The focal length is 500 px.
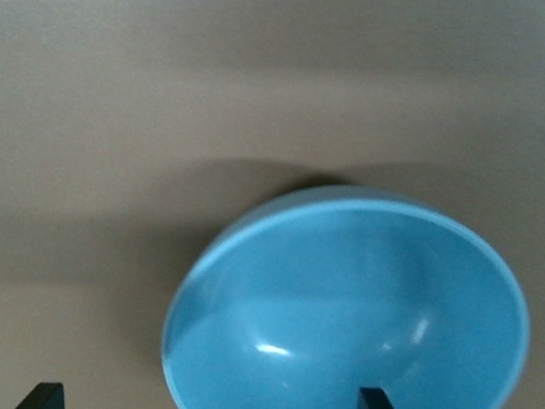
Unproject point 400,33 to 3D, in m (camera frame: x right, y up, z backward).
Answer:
(0.048, 0.064, -0.193)

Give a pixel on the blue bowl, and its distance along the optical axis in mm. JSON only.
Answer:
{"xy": [349, 330], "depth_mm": 240}

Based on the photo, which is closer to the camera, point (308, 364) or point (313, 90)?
point (313, 90)

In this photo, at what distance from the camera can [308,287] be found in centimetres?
23.2

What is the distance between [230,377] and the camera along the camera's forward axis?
8.90 inches

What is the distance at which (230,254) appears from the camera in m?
0.22

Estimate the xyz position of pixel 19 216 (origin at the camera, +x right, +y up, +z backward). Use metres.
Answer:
(-0.114, -0.005, -0.217)

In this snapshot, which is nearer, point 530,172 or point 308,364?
point 530,172

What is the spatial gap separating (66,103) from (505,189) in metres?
0.19

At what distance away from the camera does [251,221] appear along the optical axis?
0.573 ft

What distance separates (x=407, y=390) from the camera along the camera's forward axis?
0.23 m

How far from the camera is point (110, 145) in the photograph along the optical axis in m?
0.20

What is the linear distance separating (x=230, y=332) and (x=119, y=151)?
96 millimetres

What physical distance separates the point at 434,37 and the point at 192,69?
0.09 metres

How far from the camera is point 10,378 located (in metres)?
0.26

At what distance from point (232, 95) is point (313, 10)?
0.04 meters

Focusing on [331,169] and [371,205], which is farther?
[331,169]

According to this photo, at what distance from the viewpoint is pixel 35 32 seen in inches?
7.31
